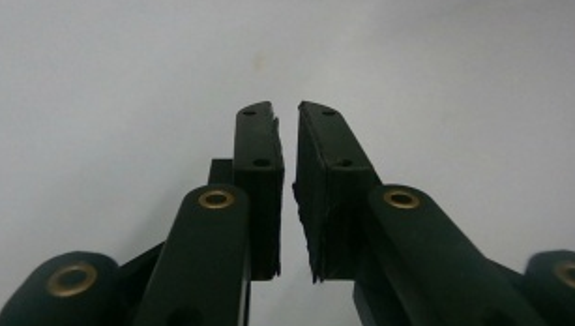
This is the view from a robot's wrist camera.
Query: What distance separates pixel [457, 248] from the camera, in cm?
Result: 6.5
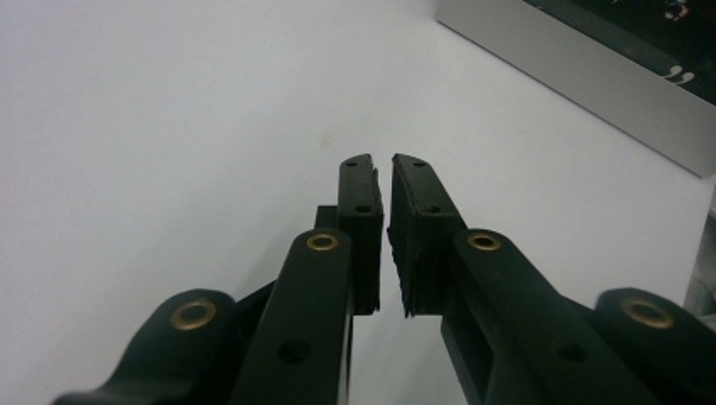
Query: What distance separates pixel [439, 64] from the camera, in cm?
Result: 19.8
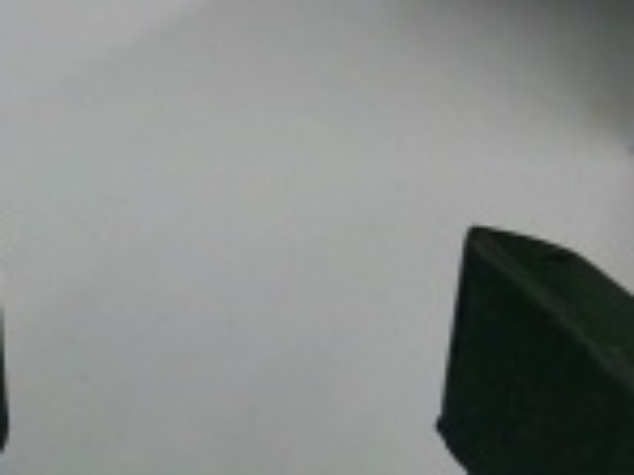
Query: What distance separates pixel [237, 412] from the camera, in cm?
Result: 16.5
